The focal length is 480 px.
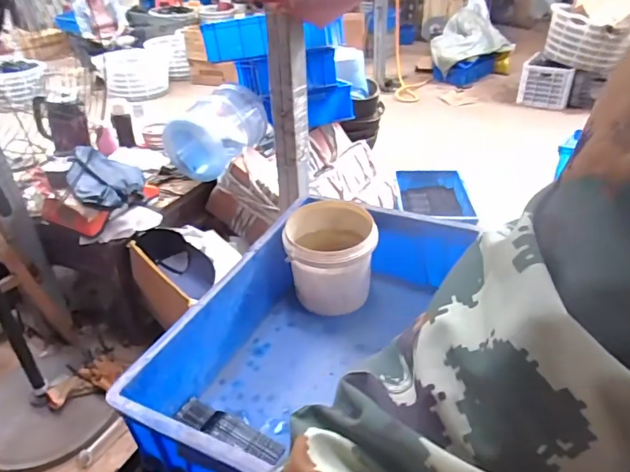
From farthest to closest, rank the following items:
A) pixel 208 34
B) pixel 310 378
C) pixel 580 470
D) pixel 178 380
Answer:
1. pixel 208 34
2. pixel 310 378
3. pixel 178 380
4. pixel 580 470

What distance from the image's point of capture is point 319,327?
862 millimetres

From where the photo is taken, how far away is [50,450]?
142.5 centimetres

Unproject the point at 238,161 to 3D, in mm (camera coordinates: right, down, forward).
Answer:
(-300, -290, 1876)

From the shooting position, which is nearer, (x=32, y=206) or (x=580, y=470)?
(x=580, y=470)

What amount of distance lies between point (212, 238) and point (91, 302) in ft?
2.30

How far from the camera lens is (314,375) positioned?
2.537 ft

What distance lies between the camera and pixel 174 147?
2.03 meters

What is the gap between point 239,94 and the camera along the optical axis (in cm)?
200.8

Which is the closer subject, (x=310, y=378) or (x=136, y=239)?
(x=310, y=378)

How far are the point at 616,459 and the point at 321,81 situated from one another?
202.0 cm

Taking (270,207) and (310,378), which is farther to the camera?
(270,207)

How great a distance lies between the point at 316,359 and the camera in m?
0.80

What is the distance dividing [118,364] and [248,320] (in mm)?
1075

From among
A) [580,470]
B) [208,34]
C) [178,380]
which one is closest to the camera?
[580,470]

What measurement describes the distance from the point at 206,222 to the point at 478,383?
200.5cm

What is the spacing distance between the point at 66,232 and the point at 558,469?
1751mm

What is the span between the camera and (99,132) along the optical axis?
216.0 centimetres

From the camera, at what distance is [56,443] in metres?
1.44

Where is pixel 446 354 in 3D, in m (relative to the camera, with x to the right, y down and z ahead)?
(0.056, 0.051, 0.205)

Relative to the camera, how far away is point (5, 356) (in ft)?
6.09

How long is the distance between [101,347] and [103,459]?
0.47 m

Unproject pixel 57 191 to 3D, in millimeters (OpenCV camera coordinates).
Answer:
(-856, -148, 1601)
